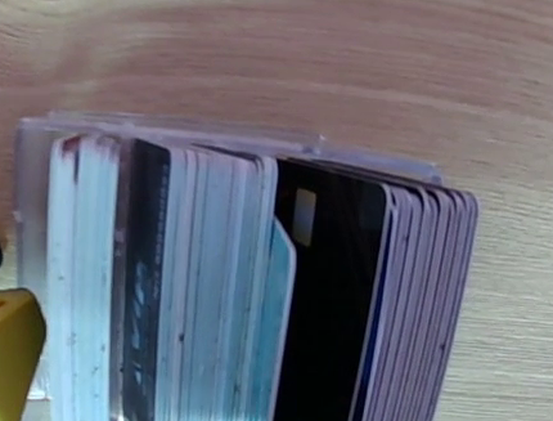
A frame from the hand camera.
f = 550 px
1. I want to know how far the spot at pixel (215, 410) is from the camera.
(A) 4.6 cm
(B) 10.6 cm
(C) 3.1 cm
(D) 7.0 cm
(B) 10.6 cm
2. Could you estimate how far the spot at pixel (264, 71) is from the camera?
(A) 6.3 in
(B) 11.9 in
(A) 6.3 in
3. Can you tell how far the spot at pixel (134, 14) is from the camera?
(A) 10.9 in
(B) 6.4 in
(B) 6.4 in
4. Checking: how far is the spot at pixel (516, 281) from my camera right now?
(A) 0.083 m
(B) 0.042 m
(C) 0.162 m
(C) 0.162 m
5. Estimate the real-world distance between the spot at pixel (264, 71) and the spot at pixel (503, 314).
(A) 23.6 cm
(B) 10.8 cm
(B) 10.8 cm
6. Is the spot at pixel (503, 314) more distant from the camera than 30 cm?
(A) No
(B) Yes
(A) No
